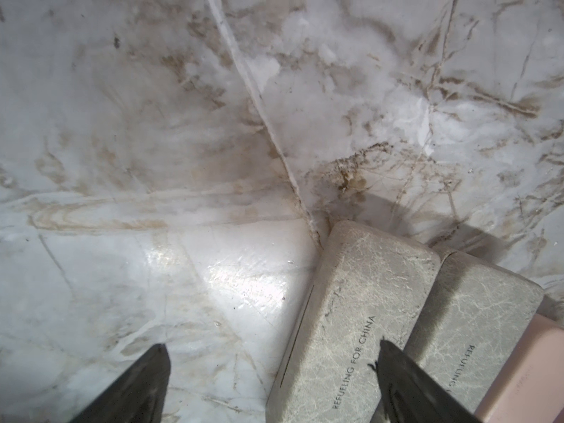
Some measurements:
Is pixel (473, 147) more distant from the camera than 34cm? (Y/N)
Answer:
N.
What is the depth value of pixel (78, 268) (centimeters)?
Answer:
14
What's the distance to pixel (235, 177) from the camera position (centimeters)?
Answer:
14
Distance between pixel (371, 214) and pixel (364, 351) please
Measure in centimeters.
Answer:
8
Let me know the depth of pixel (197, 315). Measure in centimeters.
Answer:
16
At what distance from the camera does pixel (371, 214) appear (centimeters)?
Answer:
16
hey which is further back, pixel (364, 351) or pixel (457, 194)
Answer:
pixel (457, 194)
